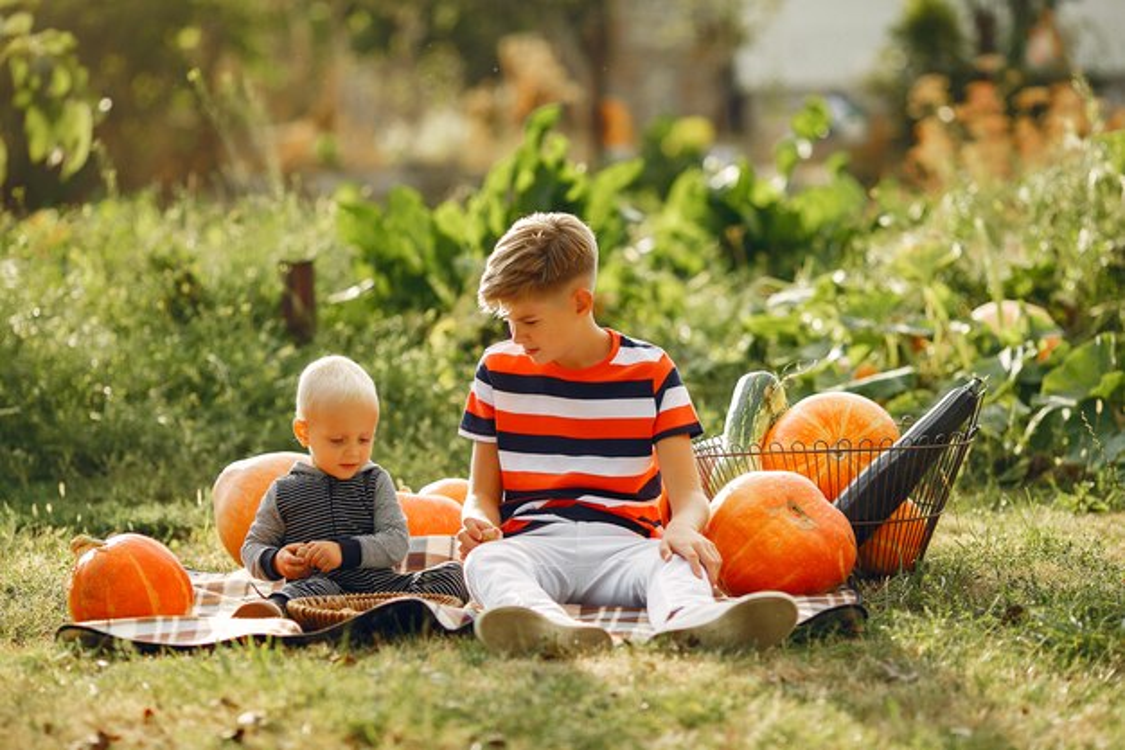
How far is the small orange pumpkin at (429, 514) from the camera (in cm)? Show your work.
Endpoints: (401, 509), (461, 509)
Physical size ≈ 18.2 cm
Apparent size = 461 - 401 = 60 px
Focal length ≈ 2760 px
Distance from the camera = focal length × physical size / apparent size = 2760 × 18.2 / 60 = 837.2 cm
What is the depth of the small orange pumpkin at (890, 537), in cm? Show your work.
Endpoints: (864, 573), (923, 514)
Physical size ≈ 24.2 cm
Apparent size = √((923 - 864)² + (573 - 514)²) = 83 px
Distance from the camera = focal length × physical size / apparent size = 2760 × 24.2 / 83 = 804.7 cm
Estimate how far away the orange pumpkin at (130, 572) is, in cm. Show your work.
Endpoints: (67, 593), (193, 586)
Physical size ≈ 32.3 cm
Apparent size = √((193 - 67)² + (593 - 586)²) = 126 px
Distance from the camera = focal length × physical size / apparent size = 2760 × 32.3 / 126 = 707.5 cm
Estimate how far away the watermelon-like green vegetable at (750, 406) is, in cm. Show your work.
Endpoints: (768, 370), (743, 452)
Physical size ≈ 26.5 cm
Apparent size = √((768 - 743)² + (452 - 370)²) = 86 px
Distance from the camera = focal length × physical size / apparent size = 2760 × 26.5 / 86 = 850.5 cm
